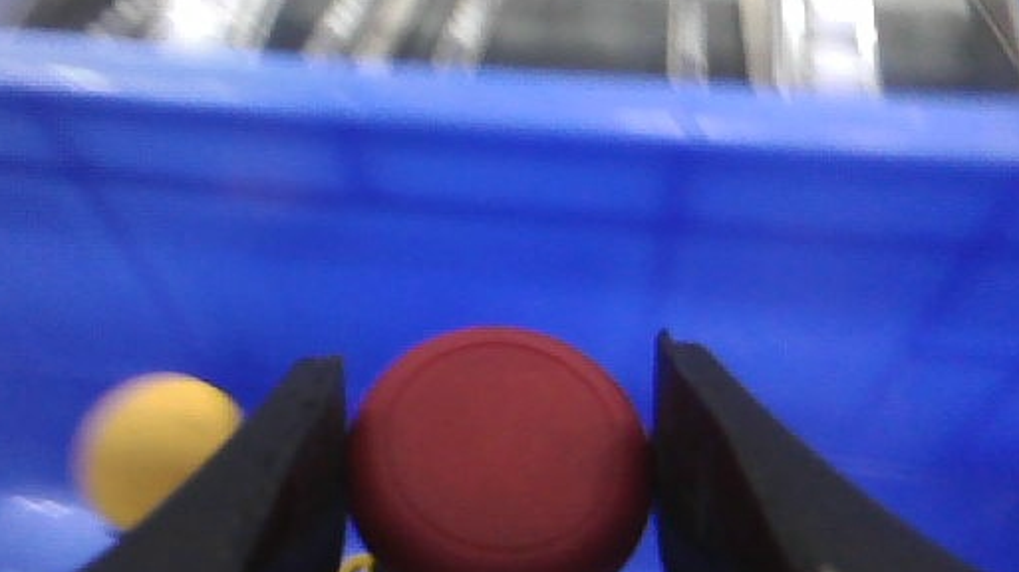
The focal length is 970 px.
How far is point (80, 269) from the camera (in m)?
0.264
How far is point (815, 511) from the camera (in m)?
0.079
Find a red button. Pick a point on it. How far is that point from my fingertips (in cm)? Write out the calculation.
Where the fingertips would meet: pixel (500, 424), depth ≈ 11.7 cm
Red button: pixel (497, 447), depth ≈ 10.6 cm
Forward = object depth - fingertip depth = 10.6 - 11.7 = -1.1 cm
Right of the fingertips ≈ 0.0 cm
Down from the fingertips ≈ 0.0 cm
Distance = √(forward² + right² + down²) = √((-1.1)² + 0.0² + 0.0²) = 1.1 cm
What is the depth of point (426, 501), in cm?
10.2
